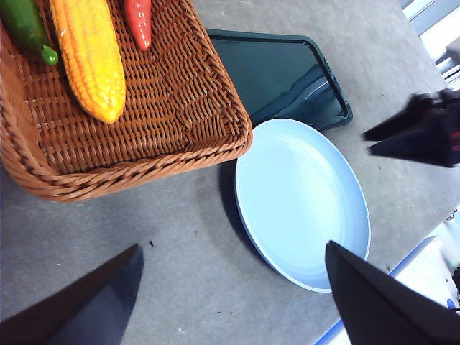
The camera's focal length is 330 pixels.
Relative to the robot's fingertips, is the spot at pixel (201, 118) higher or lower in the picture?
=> Higher.
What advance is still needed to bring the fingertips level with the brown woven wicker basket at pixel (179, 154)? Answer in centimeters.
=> 13.7 cm.
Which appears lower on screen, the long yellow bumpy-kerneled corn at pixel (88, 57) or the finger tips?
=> The finger tips.
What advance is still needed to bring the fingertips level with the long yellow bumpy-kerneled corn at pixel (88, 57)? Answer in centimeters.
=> 16.4 cm.
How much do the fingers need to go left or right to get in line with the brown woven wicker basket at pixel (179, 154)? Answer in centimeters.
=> 4.4 cm to the left.
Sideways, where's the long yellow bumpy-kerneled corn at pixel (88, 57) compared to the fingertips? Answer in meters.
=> 0.114 m to the left.
